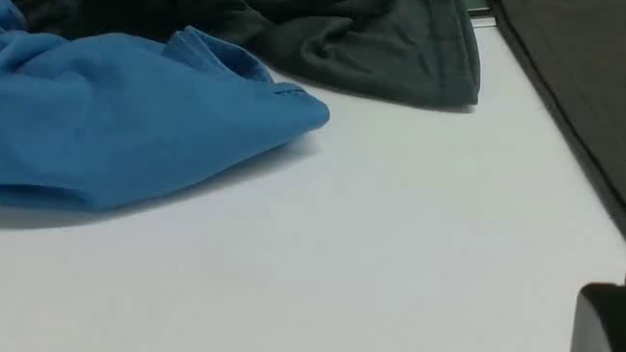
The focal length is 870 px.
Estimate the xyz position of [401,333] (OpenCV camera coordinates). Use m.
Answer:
(0.035, 0.061, 0.342)

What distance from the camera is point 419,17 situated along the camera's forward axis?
54.5 centimetres

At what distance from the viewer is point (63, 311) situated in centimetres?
36.2

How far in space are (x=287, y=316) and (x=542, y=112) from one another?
19.9cm

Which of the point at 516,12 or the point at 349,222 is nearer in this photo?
the point at 349,222

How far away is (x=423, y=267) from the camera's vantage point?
0.37 meters

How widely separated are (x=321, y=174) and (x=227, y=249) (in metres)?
0.07

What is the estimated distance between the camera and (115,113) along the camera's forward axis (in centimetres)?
41.7

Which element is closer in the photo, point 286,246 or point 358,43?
point 286,246

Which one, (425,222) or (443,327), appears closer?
(443,327)

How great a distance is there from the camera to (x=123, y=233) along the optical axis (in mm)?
402

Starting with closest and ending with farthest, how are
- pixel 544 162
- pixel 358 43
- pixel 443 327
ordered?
1. pixel 443 327
2. pixel 544 162
3. pixel 358 43

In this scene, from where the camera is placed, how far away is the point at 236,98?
1.406 feet

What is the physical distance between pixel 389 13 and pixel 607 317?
1.496ft

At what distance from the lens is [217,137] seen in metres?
0.42

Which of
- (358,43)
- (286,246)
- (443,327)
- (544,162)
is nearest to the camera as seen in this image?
(443,327)

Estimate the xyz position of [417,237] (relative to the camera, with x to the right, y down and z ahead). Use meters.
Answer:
(0.047, 0.027, 0.390)

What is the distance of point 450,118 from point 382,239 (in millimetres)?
107

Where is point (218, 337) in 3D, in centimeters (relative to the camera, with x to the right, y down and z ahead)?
(-3.7, 6.3, 34.5)

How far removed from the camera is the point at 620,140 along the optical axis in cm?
43.9

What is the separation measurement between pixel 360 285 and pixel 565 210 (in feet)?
0.35

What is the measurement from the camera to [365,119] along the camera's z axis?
471mm

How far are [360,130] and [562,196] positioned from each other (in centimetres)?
11.1
